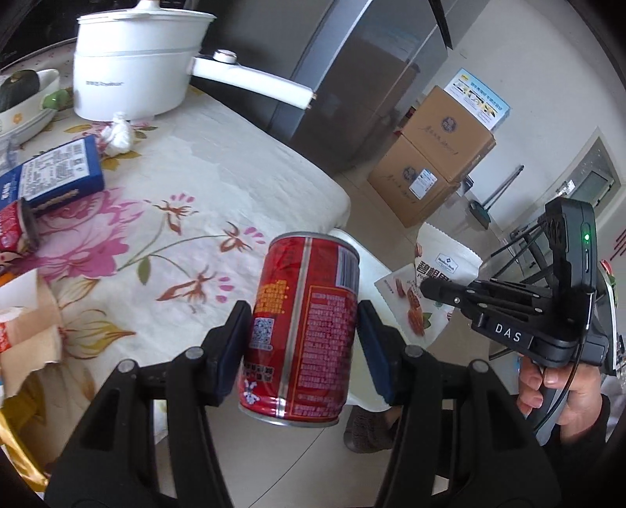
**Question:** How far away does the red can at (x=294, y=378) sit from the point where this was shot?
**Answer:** 3.1 in from the camera.

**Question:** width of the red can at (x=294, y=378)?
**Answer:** Close to 1.7 in.

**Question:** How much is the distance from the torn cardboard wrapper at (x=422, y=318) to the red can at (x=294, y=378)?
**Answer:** Around 6.0 in, point to point.

